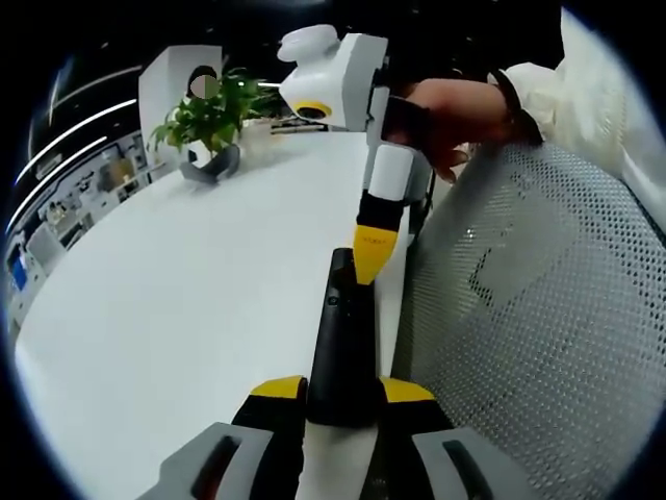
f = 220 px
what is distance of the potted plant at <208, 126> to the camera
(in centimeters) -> 41.6
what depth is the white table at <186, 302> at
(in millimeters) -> 167
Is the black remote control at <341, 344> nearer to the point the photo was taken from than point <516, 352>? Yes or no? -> No.
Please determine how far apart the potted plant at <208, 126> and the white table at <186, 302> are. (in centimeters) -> 52.7
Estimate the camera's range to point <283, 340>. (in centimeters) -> 14.4
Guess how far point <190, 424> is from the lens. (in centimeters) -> 8.7
